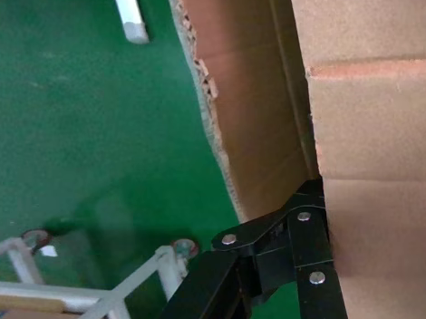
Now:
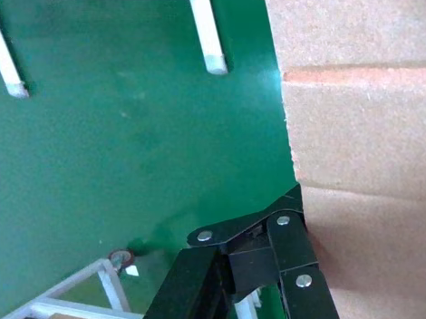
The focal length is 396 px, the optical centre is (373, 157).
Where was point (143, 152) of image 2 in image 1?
[60, 125]
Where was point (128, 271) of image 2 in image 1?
[44, 251]
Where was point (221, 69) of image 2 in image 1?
[141, 37]
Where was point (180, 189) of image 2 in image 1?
[102, 164]
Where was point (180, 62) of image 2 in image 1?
[99, 31]
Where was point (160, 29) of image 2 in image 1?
out of view
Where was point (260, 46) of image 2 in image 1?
hidden
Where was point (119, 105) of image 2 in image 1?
[30, 75]
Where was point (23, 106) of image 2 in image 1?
out of view
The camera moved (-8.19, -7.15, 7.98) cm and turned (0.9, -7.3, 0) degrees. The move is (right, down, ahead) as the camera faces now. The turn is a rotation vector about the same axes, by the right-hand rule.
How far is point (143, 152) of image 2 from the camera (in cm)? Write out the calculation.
Same point in image 1: (60, 125)
Lens distortion: too large to triangulate
Estimated depth ≈ 144.9 cm
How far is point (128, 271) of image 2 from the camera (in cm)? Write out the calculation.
Same point in image 1: (44, 251)
Lens distortion: too large to triangulate
Estimated depth ≈ 177.1 cm
